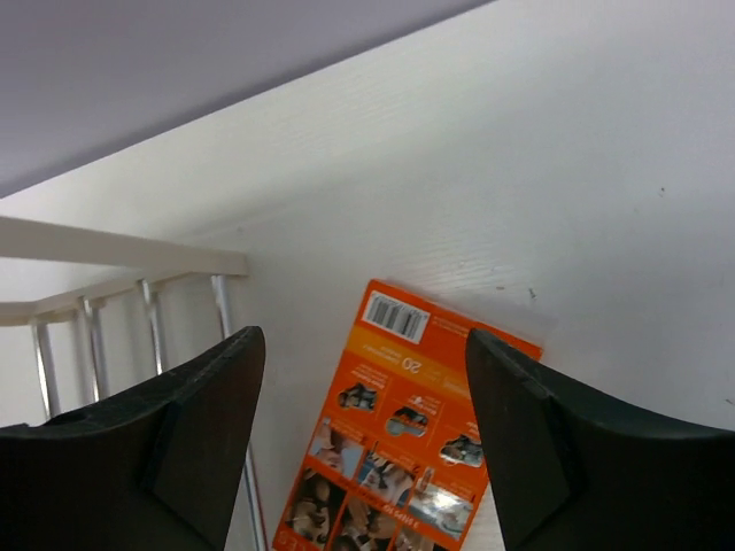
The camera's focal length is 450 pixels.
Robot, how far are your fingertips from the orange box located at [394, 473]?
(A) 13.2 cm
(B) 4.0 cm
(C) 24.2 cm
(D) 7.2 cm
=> (A) 13.2 cm
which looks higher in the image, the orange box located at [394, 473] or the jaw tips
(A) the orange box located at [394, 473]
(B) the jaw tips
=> (B) the jaw tips
